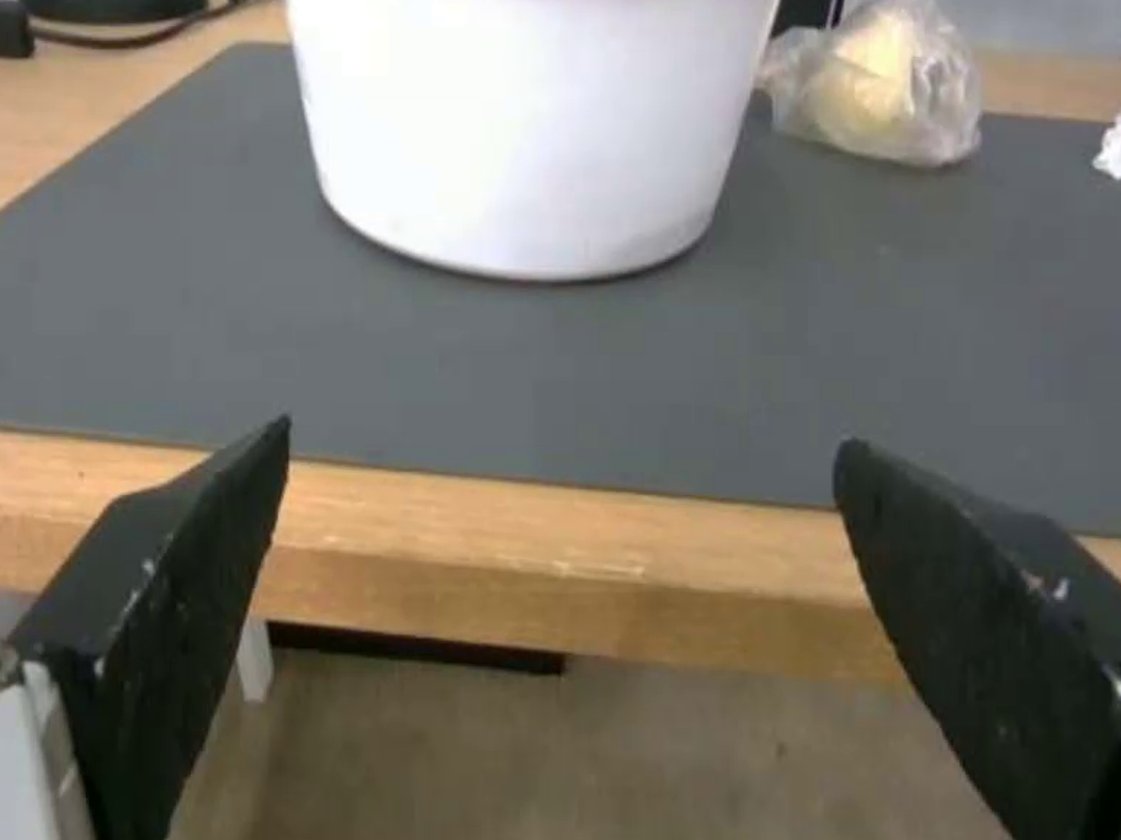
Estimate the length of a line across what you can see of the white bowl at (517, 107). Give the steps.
Physical size ≈ 17.2 cm
Endpoints: (304, 107), (744, 107)
Apparent size = 744 − 304 = 440 px
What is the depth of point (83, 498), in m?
0.18
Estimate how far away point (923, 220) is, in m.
0.35
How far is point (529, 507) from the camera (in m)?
0.19
